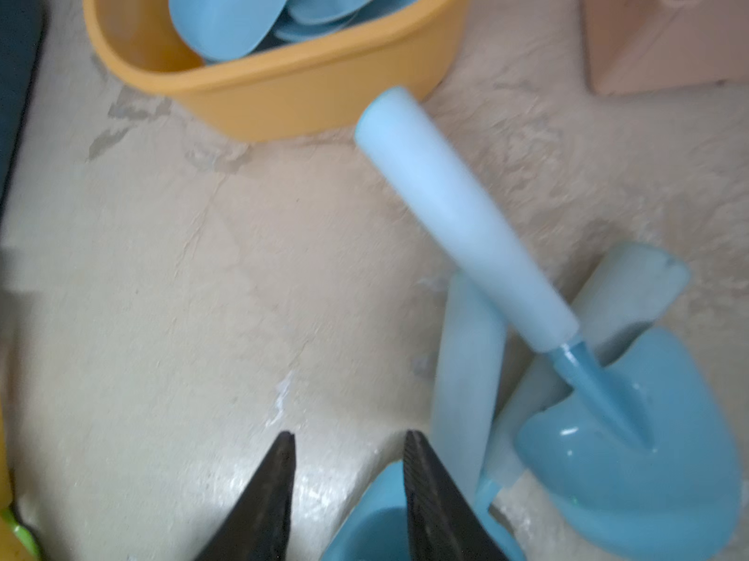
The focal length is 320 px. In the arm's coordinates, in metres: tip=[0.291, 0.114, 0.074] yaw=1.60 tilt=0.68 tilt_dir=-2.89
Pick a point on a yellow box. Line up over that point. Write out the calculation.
Yellow box: at (303, 88)
Going straight down, the gripper lands at: (373, 416)
Offset right in the picture: about -0.020 m
Offset up in the picture: about 0.125 m
Picture right, in the arm's axes = (cos(yaw), sin(yaw)) = (cos(1.60), sin(1.60)) = (-0.029, 1.000)
Picture up, in the arm's axes = (-sin(yaw), cos(yaw)) = (-1.000, -0.029)
Move = offset right * picture right + offset up * picture up = -0.020 * (-0.029, 1.000) + 0.125 * (-1.000, -0.029) = (-0.124, -0.024) m
Goal = tip + move = (0.291, 0.114) + (-0.124, -0.024) = (0.167, 0.090) m
Distance to move = sqrt((-0.124)^2 + (-0.024)^2) = 0.126 m
Lined up before the move (within 0.02 m)? 0.126 >= 0.02, so no
